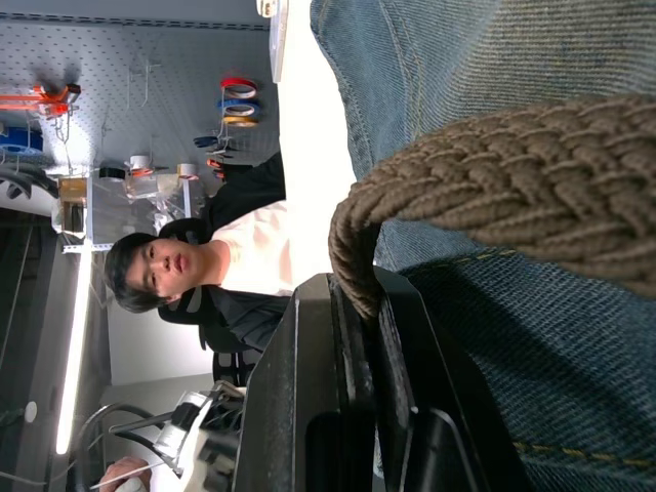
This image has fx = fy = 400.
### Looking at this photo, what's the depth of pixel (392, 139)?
Roughly 16.1 cm from the viewpoint.

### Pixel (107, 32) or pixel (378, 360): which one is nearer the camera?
pixel (378, 360)

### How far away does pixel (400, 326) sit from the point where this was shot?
About 6.8 cm from the camera.

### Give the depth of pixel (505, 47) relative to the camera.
Around 8.2 cm.

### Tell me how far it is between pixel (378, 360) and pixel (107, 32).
Approximately 98.5 cm.

